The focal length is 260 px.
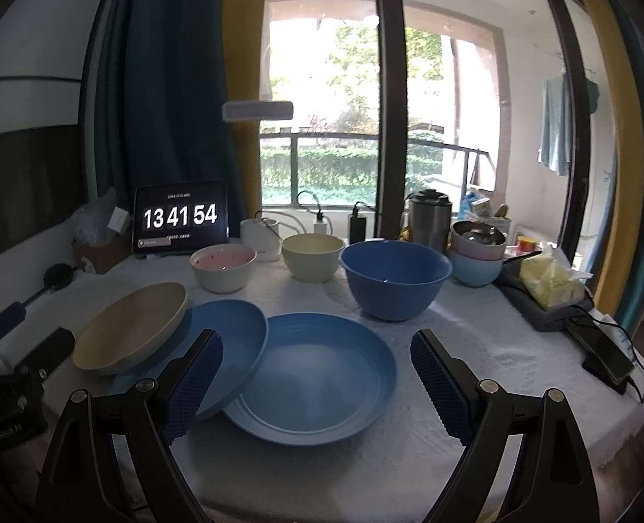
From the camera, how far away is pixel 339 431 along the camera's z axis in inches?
7.48

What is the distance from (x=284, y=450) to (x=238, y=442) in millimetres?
42

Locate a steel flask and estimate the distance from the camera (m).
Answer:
[429,222], 0.445 m

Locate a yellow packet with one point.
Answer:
[551, 282]

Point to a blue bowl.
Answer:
(395, 278)

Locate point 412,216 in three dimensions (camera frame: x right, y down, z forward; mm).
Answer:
(169, -83, 467)

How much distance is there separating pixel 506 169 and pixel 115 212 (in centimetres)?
257.6

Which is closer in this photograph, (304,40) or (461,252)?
(461,252)

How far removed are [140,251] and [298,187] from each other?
1.732 m

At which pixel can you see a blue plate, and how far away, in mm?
(230, 333), 280 mm

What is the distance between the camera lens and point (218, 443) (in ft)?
0.591

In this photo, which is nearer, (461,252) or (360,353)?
(360,353)

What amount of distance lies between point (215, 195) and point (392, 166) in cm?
47.0

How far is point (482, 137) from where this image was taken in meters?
1.826

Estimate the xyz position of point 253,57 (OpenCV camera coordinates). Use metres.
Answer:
(-0.154, -0.469, 0.457)

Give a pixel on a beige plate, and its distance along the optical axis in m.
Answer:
(132,329), 0.304 m

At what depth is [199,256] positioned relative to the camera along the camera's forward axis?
446 millimetres

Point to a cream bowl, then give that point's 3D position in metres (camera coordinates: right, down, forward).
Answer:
(313, 256), at (-0.014, -0.008, 0.438)

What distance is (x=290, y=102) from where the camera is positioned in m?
0.473

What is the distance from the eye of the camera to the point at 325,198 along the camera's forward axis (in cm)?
216.3

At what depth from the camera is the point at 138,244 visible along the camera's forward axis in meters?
0.517

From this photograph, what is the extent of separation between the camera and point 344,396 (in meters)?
0.236

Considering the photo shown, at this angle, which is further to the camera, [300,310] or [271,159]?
[271,159]
